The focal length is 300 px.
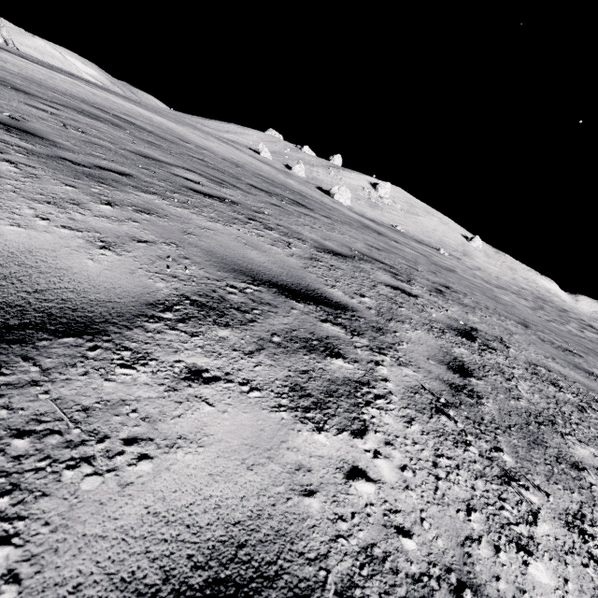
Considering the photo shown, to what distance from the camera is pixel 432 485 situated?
3.81 ft

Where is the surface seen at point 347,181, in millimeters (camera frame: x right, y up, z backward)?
(10154, 24745, -63094)

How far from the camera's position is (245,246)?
9.52 feet

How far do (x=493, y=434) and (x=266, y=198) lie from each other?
23.5 ft

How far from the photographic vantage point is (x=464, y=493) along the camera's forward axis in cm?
119

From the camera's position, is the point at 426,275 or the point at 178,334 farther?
the point at 426,275

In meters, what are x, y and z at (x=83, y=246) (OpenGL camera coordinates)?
(-1.20, 0.29, -1.66)

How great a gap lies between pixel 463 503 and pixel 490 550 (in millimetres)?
151

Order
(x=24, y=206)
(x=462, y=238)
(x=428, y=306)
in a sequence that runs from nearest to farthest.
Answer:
(x=24, y=206) < (x=428, y=306) < (x=462, y=238)

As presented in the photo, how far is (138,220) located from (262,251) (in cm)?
111

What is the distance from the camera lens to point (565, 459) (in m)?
1.77

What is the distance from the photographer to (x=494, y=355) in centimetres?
324

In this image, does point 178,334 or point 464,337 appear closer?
point 178,334

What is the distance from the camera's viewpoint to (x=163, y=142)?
9.33m

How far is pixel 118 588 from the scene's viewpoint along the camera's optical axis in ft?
2.02

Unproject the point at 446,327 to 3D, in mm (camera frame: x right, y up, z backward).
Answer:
(1692, -328, -3438)

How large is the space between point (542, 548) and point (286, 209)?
23.0ft

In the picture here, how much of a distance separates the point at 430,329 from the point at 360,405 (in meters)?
1.98

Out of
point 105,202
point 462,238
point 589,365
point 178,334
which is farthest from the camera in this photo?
point 462,238

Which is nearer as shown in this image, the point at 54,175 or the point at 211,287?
the point at 211,287

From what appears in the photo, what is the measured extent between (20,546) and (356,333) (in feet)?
5.99

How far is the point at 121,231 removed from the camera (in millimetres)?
1998

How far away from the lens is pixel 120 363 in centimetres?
109
